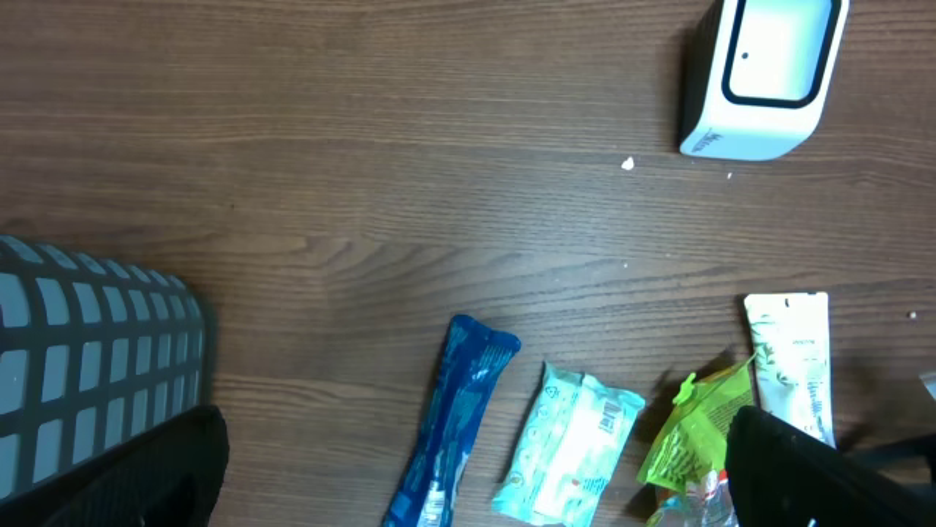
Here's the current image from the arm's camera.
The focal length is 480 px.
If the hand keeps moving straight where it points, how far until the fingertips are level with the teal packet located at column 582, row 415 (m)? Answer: 0.214
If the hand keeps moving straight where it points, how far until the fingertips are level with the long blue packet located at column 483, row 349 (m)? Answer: 0.239
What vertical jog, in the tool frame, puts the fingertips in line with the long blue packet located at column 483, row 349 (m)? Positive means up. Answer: -0.153
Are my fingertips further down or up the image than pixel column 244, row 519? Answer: up
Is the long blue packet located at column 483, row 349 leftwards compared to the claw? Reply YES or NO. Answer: NO
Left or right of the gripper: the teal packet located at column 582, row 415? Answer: right
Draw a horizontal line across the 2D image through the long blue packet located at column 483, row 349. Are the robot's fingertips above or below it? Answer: below
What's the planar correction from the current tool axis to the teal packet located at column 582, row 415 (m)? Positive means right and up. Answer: (0.089, -0.199)
